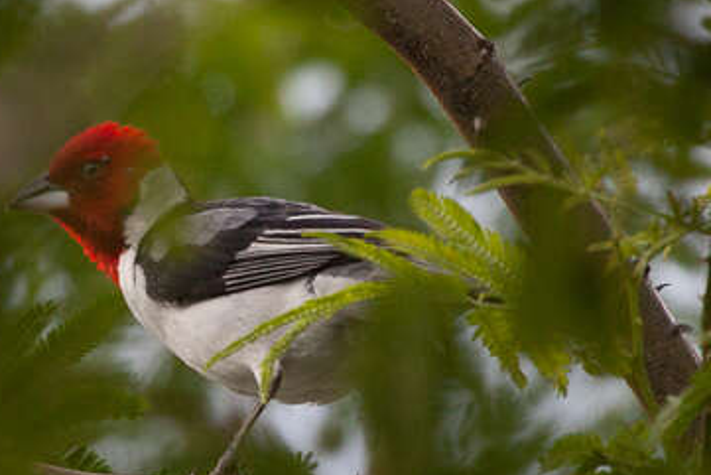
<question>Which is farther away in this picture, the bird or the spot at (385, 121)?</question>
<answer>the spot at (385, 121)</answer>
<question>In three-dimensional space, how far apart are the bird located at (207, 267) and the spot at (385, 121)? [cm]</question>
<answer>~11 centimeters</answer>
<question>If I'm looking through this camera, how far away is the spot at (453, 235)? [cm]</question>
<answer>~29 centimeters</answer>
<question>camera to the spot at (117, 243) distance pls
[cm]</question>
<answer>~50 centimeters</answer>
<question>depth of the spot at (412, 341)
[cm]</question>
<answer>~25 centimeters</answer>
